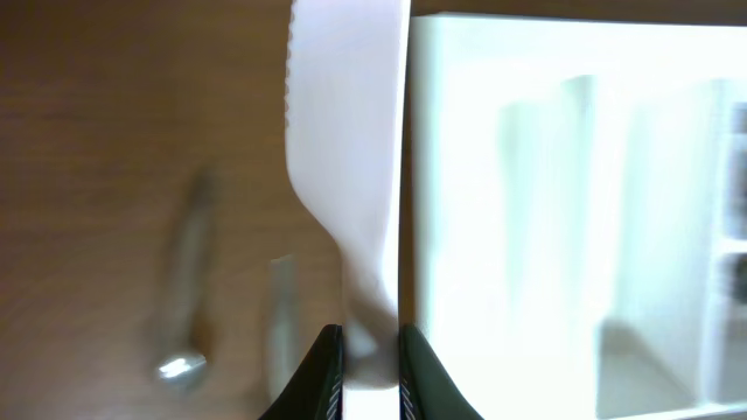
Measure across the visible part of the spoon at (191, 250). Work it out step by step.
Physical span ~ 13.0 cm
Edges: (179, 390), (198, 173)
Apparent span = sqrt((198 - 179)**2 + (390 - 173)**2) = 218 px
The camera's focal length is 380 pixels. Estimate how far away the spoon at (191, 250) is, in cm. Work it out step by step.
Depth = focal length * physical span / apparent span = 380 * 13.0 / 218 = 22.7 cm
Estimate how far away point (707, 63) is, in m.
0.20
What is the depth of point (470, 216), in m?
0.23
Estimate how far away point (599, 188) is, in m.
0.24
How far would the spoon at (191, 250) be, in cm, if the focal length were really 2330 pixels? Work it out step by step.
Depth = focal length * physical span / apparent span = 2330 * 13.0 / 218 = 138.9 cm
